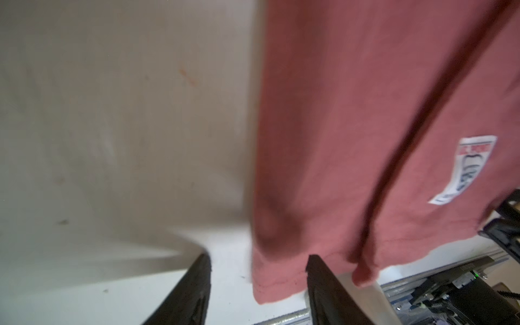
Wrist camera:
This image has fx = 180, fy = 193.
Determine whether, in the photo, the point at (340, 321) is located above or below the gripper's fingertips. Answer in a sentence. In the photo, the point at (340, 321) is below the gripper's fingertips.
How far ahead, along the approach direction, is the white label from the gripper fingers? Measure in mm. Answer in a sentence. Along where the gripper points, the separation between its tips and the white label is 28 mm.
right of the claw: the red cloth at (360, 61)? Yes.
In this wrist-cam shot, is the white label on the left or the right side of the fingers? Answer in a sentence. Relative to my fingers, the white label is on my right.
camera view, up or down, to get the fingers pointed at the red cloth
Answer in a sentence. Judging by the wrist camera, the tool tip reaches alignment with the red cloth by moving up.
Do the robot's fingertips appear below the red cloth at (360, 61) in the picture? Yes.
